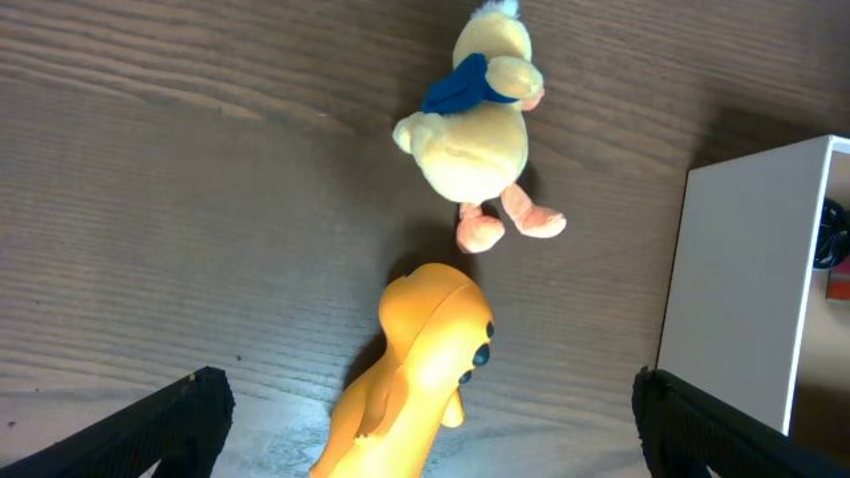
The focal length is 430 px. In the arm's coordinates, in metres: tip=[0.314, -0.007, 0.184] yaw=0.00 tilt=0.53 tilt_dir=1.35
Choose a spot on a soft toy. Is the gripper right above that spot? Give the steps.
Soft toy: at (465, 138)
Going straight down, the gripper lands at: (392, 315)
Error right in the image ≈ 0.037 m
Error up in the image ≈ 0.097 m
Image right, in the arm's axes = (cos(yaw), sin(yaw)) = (cos(0.00), sin(0.00)) = (1.000, 0.000)
Image up, in the arm's axes = (-sin(yaw), cos(yaw)) = (0.000, 1.000)
Move = error right · image right + error up · image up = 0.037 · (1.000, 0.000) + 0.097 · (0.000, 1.000) = (0.037, 0.097) m
New position = tip + move = (0.314, -0.007) + (0.037, 0.097) = (0.351, 0.090) m
Length of the move = √(0.037² + 0.097²) = 0.104 m
Lined up (within 0.02 m)? 0.104 ≥ 0.02, so no
